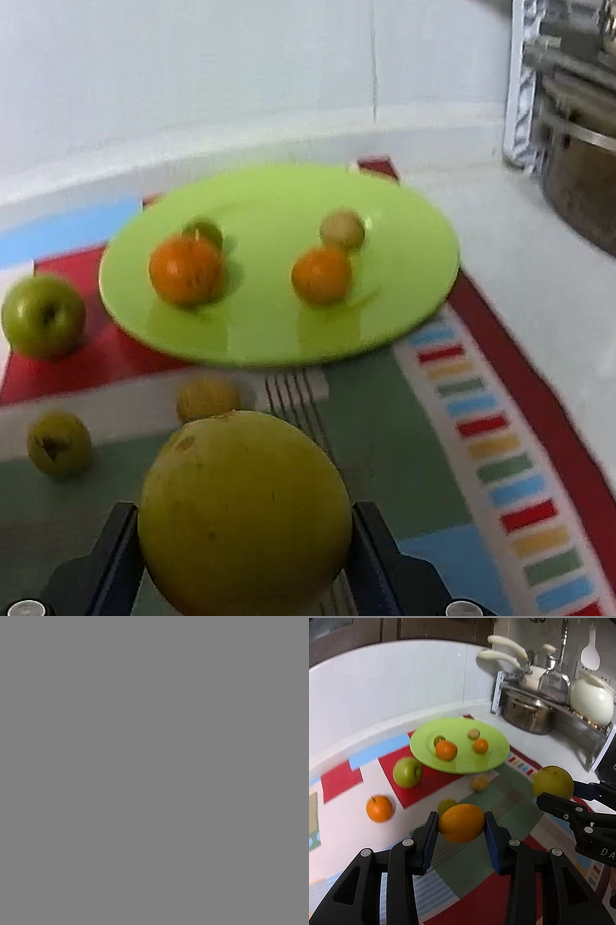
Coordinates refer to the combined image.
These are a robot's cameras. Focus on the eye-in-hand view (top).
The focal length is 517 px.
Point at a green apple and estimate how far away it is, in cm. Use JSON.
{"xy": [41, 316], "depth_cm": 26.0}
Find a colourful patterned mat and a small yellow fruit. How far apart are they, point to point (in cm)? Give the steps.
Colourful patterned mat: at (489, 470), depth: about 19.9 cm
Small yellow fruit: at (208, 400), depth: about 22.2 cm
Difference across the image: about 12.3 cm
Depth difference = 22.2 - 19.9 = 2.3 cm
Straight-line distance = sqrt(difference across the image^2 + depth difference^2) = sqrt(12.3^2 + 2.3^2) = 12.5 cm
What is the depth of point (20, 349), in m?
0.269
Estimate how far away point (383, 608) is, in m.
0.081
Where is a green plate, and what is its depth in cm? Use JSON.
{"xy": [396, 284], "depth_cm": 27.3}
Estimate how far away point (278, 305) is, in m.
0.286
